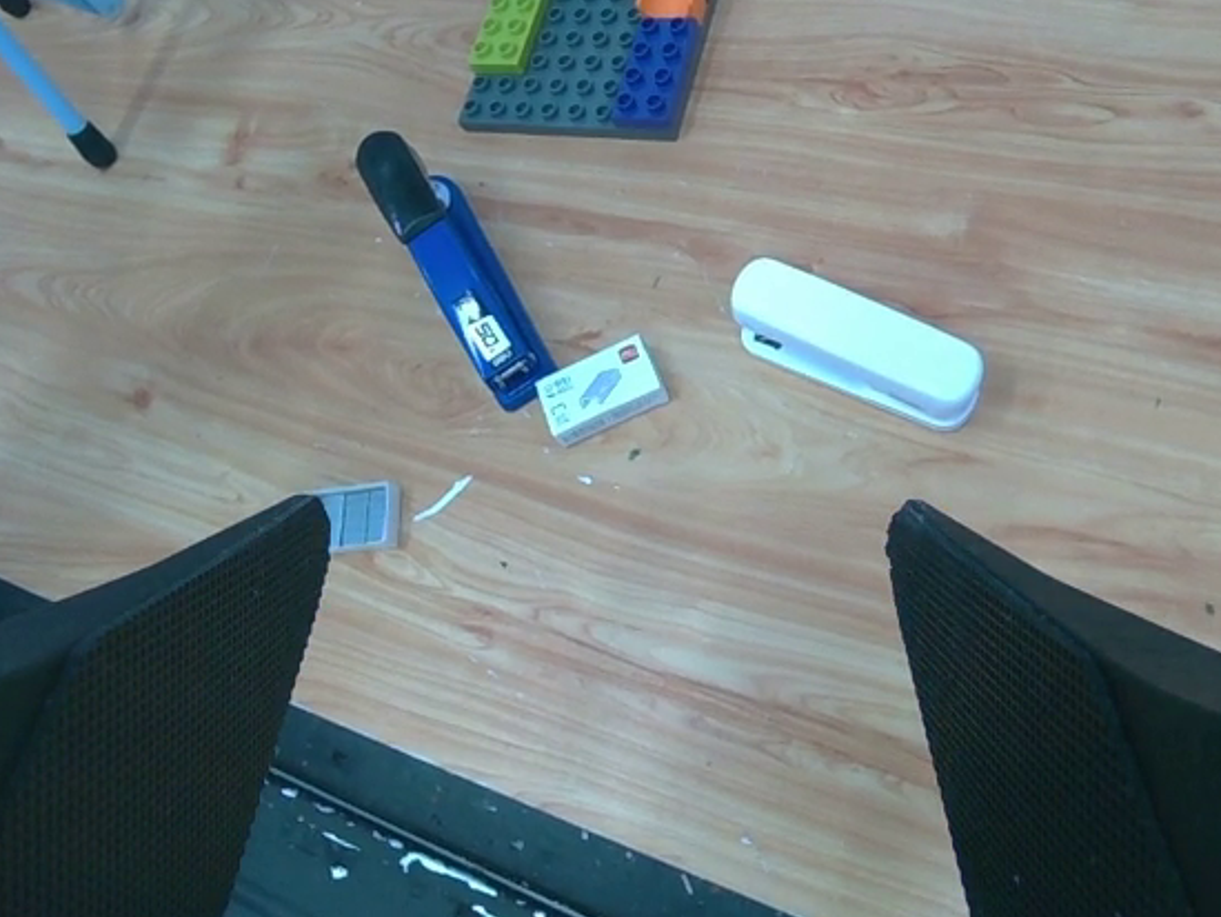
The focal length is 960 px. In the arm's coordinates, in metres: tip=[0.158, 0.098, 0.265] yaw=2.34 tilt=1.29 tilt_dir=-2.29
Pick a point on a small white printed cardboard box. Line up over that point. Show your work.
Small white printed cardboard box: at (607, 385)
Where the gripper would land: (816, 690)
Gap right in the picture ≈ -0.083 m
Gap up in the picture ≈ 0.134 m
Picture right, in the arm's axes = (cos(yaw), sin(yaw)) = (cos(2.34), sin(2.34)) = (-0.696, 0.718)
Picture up, in the arm's axes = (-sin(yaw), cos(yaw)) = (-0.718, -0.696)
Move = gap right × picture right + gap up × picture up = -0.083 × (-0.696, 0.718) + 0.134 × (-0.718, -0.696) = (-0.038, -0.153) m
Target = tip + move = (0.158, 0.098) + (-0.038, -0.153) = (0.120, -0.055) m
Distance to move = √((-0.038)² + (-0.153)²) = 0.158 m
Already lined up (within 0.02 m)? 0.158 ≥ 0.02, so no
